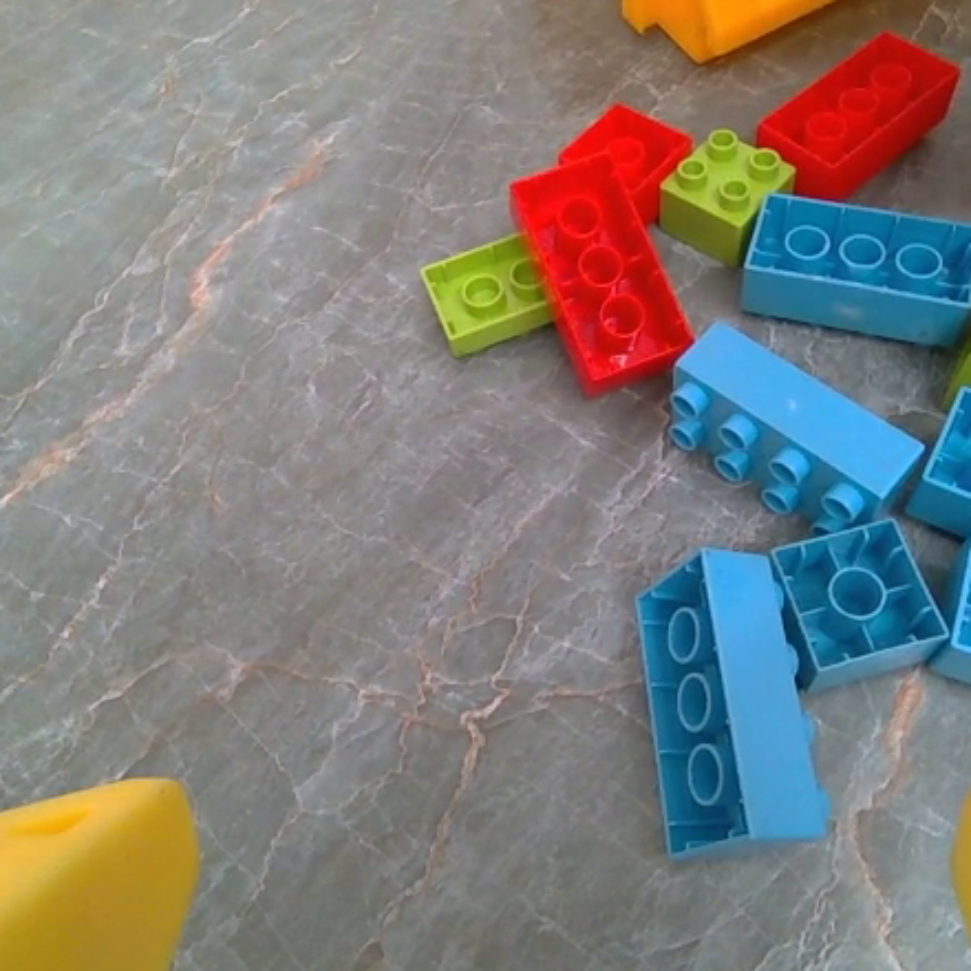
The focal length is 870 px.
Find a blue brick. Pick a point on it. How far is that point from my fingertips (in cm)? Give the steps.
Where the fingertips would meet: at (571, 822), depth: about 9.4 cm
Blue brick: at (731, 729), depth: about 17.8 cm
Ahead = object depth - fingertip depth = 17.8 - 9.4 = 8.4 cm
Right of the fingertips: about 3.4 cm
Down from the fingertips: about 1.2 cm
Distance = sqrt(ahead^2 + right^2 + down^2) = sqrt(8.4^2 + 3.4^2 + 1.2^2) = 9.1 cm
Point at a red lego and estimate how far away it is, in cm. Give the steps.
Position in the image: (877, 102)
Edges: (830, 72), (897, 157)
Size in pixels = sqrt((897 - 830)^2 + (157 - 72)^2) = 108 px
Real size: about 3.6 cm
Depth = focal length * real size / size in pixels = 870 * 3.6 / 108 = 29.0 cm
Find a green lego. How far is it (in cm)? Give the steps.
Position in the image: (711, 199)
Edges: (688, 244), (751, 149)
Size in pixels = sqrt((751 - 688)^2 + (244 - 149)^2) = 114 px
Real size: about 3.6 cm
Depth = focal length * real size / size in pixels = 870 * 3.6 / 114 = 27.5 cm
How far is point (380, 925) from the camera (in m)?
0.200
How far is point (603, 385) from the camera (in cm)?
24.9
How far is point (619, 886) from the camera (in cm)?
20.0
